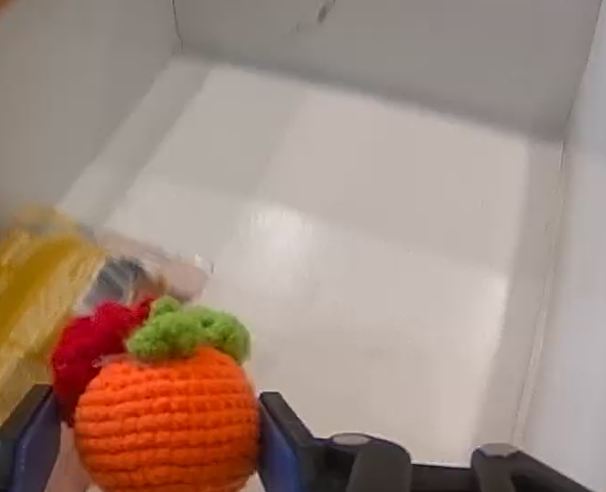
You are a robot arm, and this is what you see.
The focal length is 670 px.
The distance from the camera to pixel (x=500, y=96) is 30.1 centimeters.
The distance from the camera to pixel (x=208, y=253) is 26.9 centimeters.
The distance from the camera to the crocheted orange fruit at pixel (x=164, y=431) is 10.8 centimeters.
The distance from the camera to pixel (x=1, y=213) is 24.1 centimeters.
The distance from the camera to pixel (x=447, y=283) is 26.0 centimeters.
